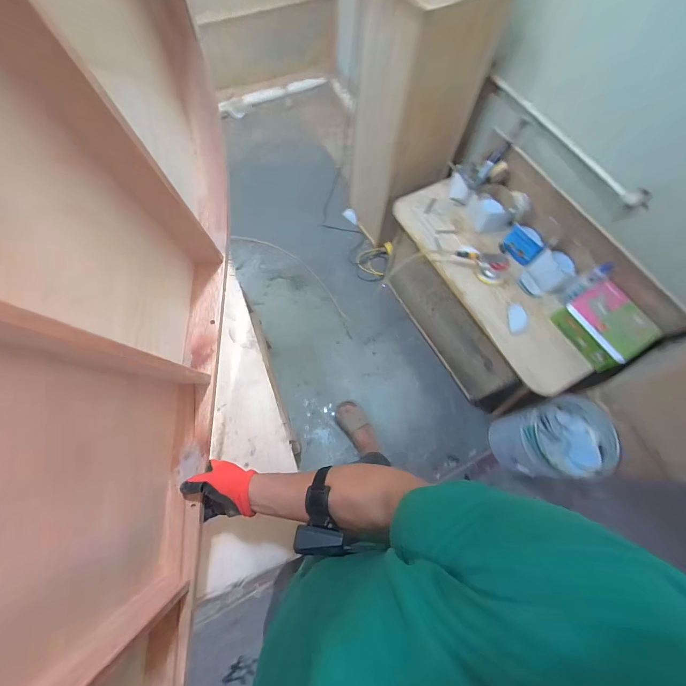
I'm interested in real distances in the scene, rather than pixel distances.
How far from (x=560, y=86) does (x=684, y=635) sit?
1.783m

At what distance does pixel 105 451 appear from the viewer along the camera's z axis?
1.273 feet

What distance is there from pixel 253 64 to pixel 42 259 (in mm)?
2509

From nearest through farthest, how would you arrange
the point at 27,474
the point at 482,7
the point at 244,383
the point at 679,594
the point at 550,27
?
the point at 679,594 → the point at 27,474 → the point at 244,383 → the point at 482,7 → the point at 550,27

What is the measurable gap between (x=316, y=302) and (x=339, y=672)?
4.882 ft

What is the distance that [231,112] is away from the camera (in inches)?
84.29

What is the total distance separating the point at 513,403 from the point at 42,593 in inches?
54.72

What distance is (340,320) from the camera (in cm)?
160.3

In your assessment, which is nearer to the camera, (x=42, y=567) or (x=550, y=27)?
(x=42, y=567)

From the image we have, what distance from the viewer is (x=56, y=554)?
324mm

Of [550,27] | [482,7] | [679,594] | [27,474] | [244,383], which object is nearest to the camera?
[679,594]

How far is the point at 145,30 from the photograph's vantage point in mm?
491

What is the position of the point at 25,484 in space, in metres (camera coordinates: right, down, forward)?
(-0.303, 0.136, 0.293)

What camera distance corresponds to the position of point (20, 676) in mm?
282

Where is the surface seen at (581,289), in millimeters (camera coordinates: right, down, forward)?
(830, -182, 1096)

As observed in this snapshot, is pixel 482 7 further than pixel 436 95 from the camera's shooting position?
No

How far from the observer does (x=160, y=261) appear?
0.512m

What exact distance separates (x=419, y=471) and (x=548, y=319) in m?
0.813

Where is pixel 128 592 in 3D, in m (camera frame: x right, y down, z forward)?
(-0.309, 0.362, 0.442)

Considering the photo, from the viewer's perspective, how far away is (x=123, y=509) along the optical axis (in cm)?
42.9

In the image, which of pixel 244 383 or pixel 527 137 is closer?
pixel 244 383

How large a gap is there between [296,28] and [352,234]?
1.466 meters

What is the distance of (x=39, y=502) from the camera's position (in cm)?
30.6
